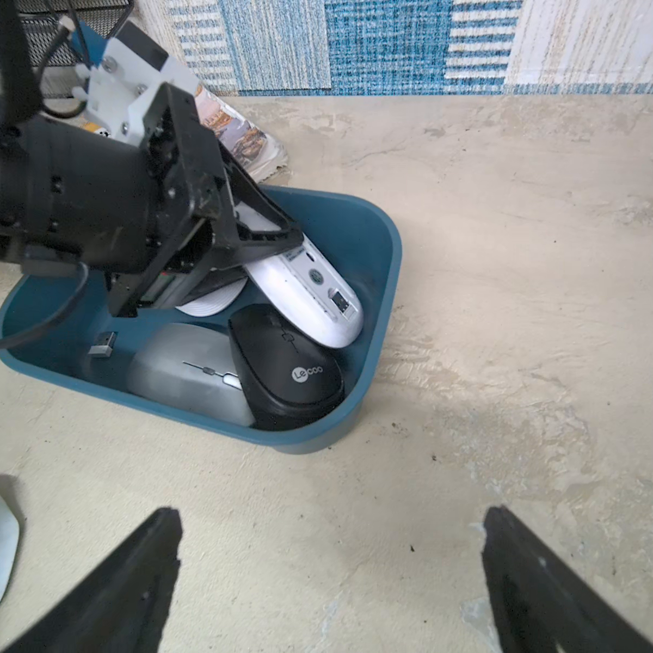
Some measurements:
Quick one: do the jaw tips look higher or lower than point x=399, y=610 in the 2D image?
Higher

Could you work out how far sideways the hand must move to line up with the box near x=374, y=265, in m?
right: 0.029

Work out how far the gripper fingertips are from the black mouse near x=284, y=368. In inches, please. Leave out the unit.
5.3

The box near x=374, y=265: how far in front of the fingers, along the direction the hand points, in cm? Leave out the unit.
19.6

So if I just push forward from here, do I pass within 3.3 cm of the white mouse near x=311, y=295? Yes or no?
Yes

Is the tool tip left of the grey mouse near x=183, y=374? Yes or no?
No

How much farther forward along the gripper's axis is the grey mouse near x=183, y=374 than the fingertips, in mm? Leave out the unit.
138

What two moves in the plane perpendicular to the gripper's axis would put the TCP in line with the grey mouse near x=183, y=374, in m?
left: 0.099 and down: 0.048

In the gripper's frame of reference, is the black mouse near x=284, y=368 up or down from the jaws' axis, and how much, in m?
down: 0.035

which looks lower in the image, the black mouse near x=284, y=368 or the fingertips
The fingertips

